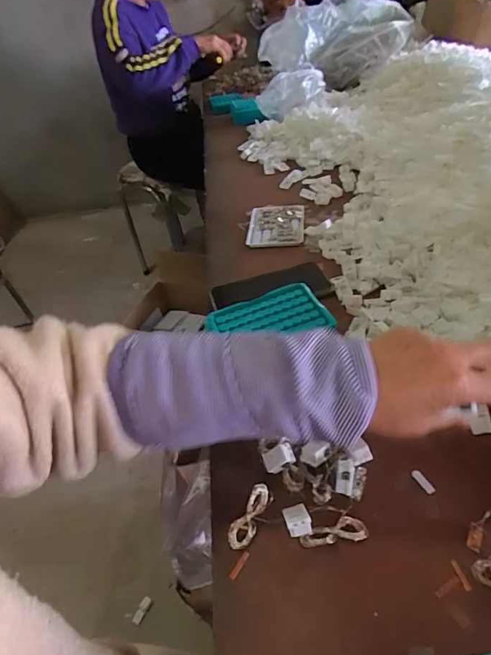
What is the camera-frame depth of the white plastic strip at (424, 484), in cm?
37.6
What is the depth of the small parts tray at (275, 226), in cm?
73.4
